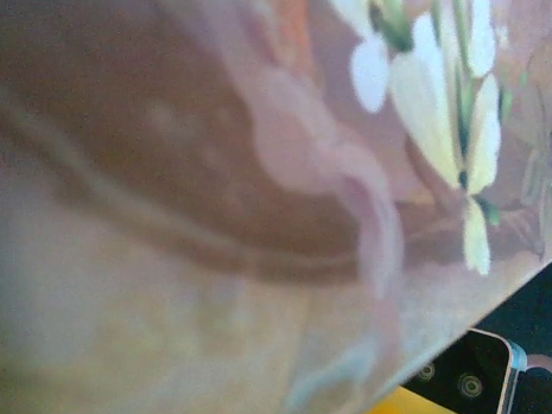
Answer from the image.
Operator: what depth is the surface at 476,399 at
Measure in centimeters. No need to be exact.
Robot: 17
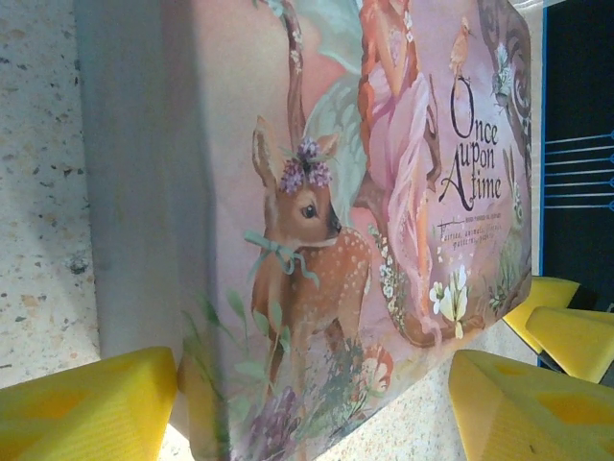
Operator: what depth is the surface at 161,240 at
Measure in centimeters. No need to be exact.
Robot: 9
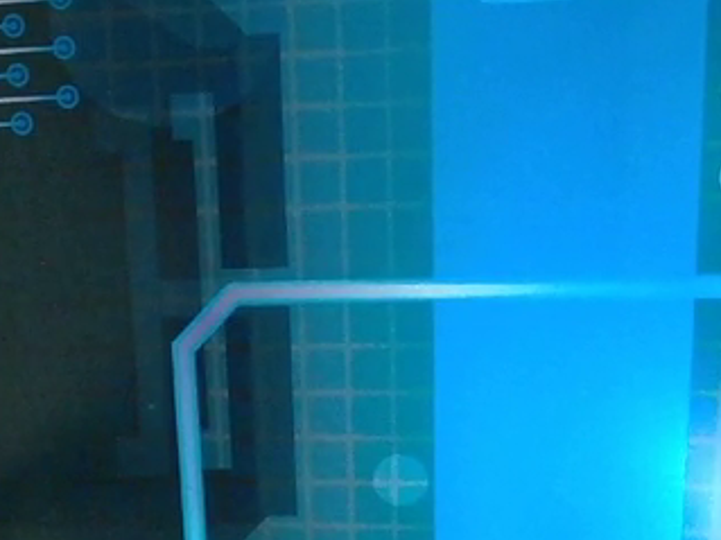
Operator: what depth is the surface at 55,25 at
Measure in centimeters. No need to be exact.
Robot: 67
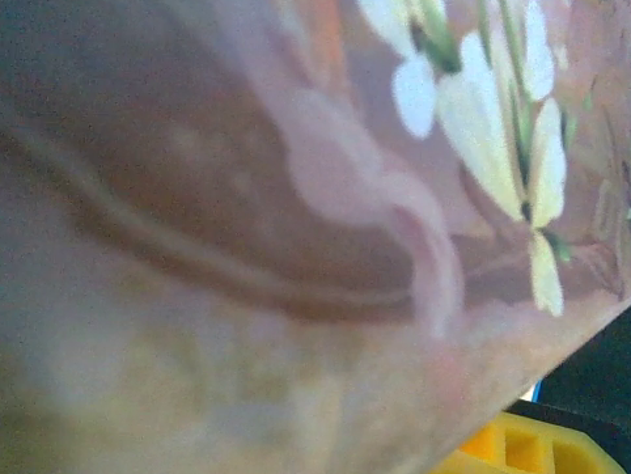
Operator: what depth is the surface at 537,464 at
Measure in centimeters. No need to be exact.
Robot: 11
